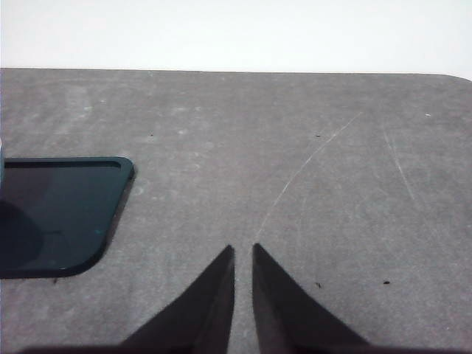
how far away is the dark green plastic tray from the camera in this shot 305 millimetres
